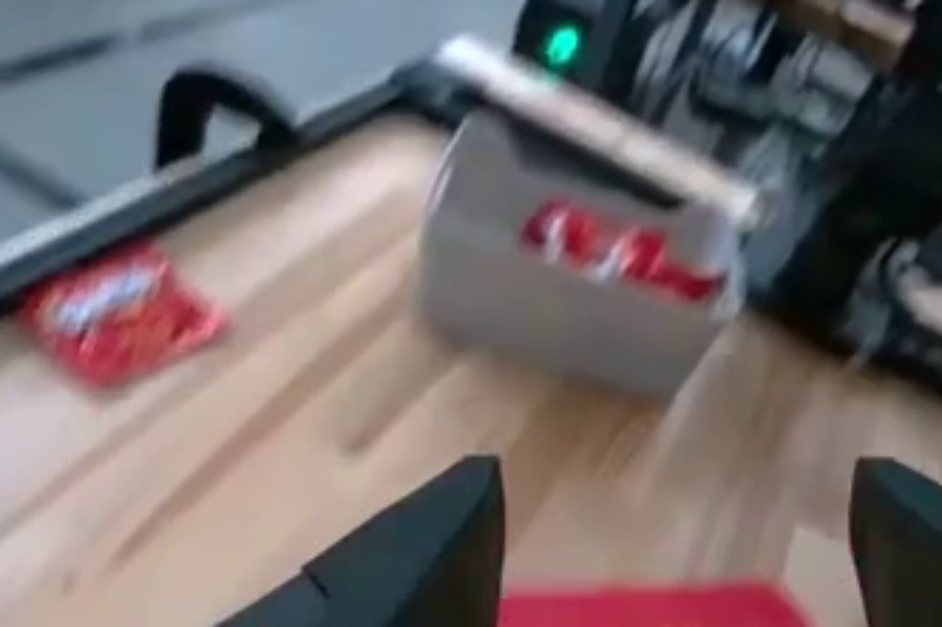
How far must the end effector move forward until its tips are level with the shiny red crinkled candy packet at 117,319? In centimeters, please.

34.9 cm

Is the shiny red crinkled candy packet at 117,319 to the gripper's left or to its right?

Left

